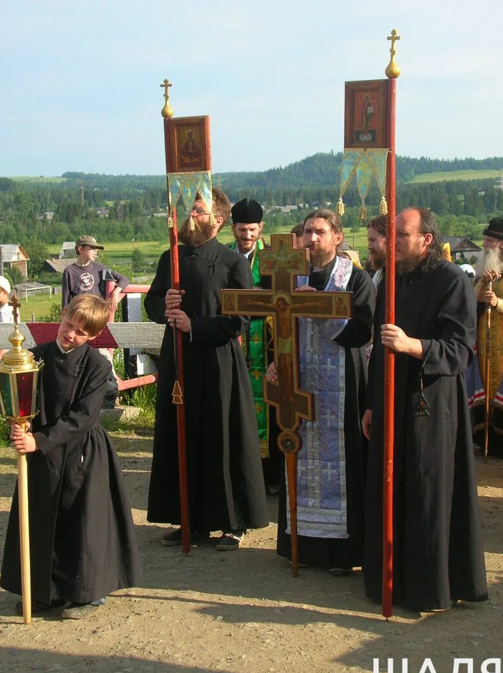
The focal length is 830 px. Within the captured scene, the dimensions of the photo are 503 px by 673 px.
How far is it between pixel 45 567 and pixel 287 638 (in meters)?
1.28

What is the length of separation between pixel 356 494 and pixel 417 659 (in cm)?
116

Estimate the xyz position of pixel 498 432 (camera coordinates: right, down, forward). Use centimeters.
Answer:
(222, 87, 749)

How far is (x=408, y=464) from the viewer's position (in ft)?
13.9

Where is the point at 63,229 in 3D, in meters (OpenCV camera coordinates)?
(-17.05, -9.68, 75.12)

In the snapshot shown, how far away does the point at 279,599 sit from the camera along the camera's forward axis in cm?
454

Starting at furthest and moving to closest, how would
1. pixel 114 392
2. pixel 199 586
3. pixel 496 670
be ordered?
pixel 114 392 → pixel 199 586 → pixel 496 670

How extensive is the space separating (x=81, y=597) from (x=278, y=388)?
5.04ft

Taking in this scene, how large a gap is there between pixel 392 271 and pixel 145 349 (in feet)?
18.6

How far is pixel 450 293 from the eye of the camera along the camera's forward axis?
4220mm

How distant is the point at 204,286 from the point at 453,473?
1.95 meters

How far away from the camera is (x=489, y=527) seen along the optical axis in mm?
5588

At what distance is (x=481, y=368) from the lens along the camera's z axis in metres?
7.44

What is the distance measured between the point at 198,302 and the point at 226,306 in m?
0.50

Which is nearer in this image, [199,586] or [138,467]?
[199,586]

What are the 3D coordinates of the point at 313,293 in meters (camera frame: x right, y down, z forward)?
(0.34, -0.24, 4.54)

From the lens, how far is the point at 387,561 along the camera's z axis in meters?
4.23

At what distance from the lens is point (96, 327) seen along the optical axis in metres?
4.22

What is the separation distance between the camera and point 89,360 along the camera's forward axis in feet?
14.3

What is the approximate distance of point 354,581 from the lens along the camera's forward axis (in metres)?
4.74

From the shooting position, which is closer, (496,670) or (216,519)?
(496,670)

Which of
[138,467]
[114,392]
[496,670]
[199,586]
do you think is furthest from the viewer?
[114,392]

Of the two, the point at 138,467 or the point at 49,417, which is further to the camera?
the point at 138,467
